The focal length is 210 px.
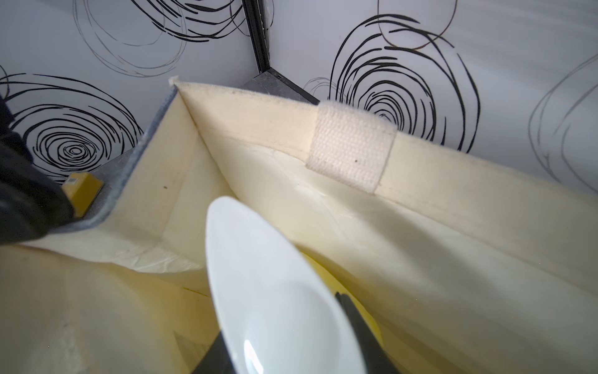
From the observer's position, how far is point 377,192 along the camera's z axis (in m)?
0.101

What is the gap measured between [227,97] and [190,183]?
0.060 meters

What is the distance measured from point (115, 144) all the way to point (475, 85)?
2.520 ft

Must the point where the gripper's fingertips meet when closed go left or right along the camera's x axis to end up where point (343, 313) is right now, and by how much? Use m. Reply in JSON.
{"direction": "right", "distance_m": 0.017}

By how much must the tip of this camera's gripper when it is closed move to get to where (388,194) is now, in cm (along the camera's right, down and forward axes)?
(4.5, -4.7, 0.3)

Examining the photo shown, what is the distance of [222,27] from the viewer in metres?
0.548

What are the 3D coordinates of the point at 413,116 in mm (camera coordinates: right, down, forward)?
(219, -119, 381)

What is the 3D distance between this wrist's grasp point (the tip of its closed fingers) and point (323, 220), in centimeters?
5.4

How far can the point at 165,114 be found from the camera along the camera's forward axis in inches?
4.43

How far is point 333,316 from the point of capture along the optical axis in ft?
0.239

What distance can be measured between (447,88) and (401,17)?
0.398 ft

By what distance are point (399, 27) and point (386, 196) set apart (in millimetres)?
349

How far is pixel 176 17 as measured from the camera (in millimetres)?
481

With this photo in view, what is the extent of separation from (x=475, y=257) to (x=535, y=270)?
0.018 m

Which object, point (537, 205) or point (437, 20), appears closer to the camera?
point (537, 205)

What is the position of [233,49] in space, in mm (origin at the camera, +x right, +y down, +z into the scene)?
(-168, -362, 593)

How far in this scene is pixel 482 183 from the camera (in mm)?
79

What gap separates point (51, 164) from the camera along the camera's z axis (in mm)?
496

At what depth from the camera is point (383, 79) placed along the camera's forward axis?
39.2 centimetres

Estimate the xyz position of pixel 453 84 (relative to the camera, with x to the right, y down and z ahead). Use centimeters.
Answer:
(23.7, -13.9, 30.6)

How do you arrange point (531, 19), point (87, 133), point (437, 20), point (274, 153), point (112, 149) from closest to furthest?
1. point (274, 153)
2. point (531, 19)
3. point (437, 20)
4. point (87, 133)
5. point (112, 149)

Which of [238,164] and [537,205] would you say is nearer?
[537,205]

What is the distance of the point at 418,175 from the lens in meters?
0.089

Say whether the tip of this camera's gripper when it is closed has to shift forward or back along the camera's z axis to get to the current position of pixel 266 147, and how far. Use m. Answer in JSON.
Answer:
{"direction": "forward", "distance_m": 0.026}

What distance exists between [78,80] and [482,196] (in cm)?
67.6

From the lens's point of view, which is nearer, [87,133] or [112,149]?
[87,133]

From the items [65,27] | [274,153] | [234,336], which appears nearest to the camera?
[234,336]
